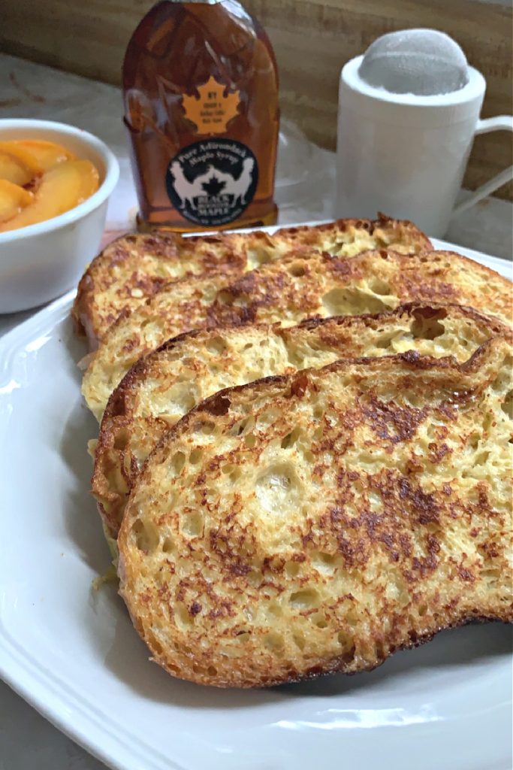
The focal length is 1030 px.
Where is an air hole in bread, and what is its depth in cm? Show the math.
Pixel: (352, 301)
Edges: (322, 300), (390, 307)
Size in the image = √((390 - 322)² + (307 - 300)²) = 68 px
Actual size ≈ 2.5 cm
Distance from the camera = focal length × actual size / size in the image = 1030 × 2.5 / 68 = 37.9 cm
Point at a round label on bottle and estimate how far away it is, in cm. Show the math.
Pixel: (212, 181)
Edges: (171, 201), (256, 159)
Size in the image = √((256 - 171)² + (201 - 159)²) = 95 px
Actual size ≈ 4.1 cm
Distance from the camera = focal length × actual size / size in the image = 1030 × 4.1 / 95 = 44.5 cm
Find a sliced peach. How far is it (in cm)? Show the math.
Pixel: (45, 153)
Edges: (9, 142), (74, 159)
Size in the image = √((74 - 9)² + (159 - 142)²) = 67 px
Actual size ≈ 2.9 cm
Distance from the camera = focal length × actual size / size in the image = 1030 × 2.9 / 67 = 44.6 cm
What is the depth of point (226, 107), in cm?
42.7
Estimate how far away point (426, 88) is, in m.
0.419
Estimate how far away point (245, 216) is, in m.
0.462
